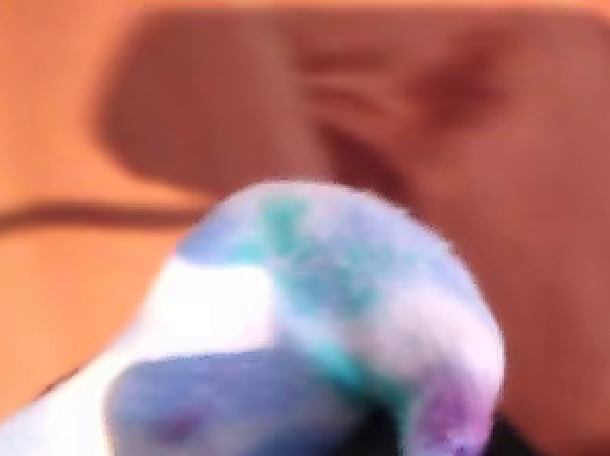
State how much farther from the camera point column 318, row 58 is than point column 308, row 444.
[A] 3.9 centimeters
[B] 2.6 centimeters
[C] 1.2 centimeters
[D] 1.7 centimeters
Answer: A
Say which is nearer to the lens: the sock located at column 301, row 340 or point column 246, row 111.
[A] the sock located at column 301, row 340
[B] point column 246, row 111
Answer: A
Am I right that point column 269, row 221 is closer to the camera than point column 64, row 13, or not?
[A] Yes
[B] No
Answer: A
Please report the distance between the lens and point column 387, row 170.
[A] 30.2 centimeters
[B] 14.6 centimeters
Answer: B
